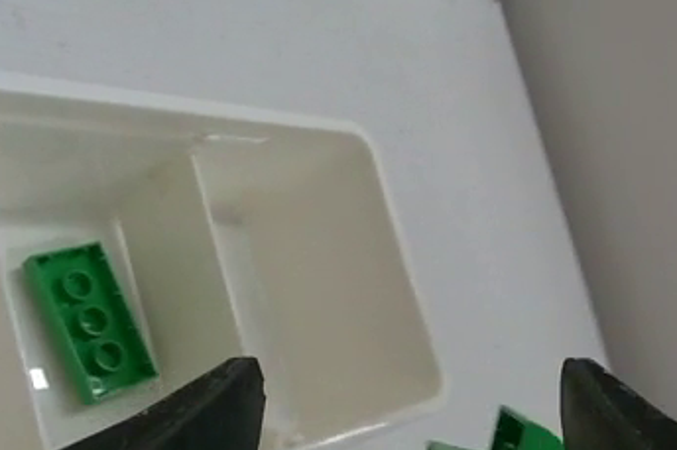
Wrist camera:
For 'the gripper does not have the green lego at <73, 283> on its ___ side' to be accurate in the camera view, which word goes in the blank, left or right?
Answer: Right.
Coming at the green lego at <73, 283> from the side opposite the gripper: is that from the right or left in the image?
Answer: Left.
